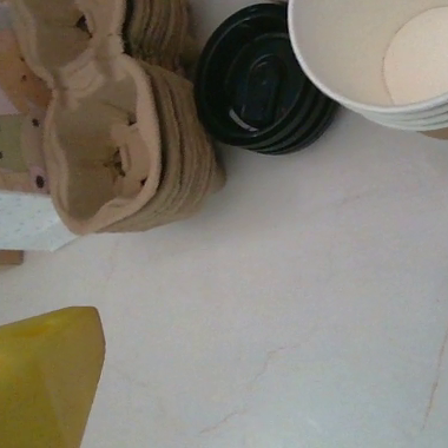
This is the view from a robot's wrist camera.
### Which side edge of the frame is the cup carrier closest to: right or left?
Left.

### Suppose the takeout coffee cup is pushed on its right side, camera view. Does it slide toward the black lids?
Yes.

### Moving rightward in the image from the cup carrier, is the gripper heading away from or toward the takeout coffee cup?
Toward.

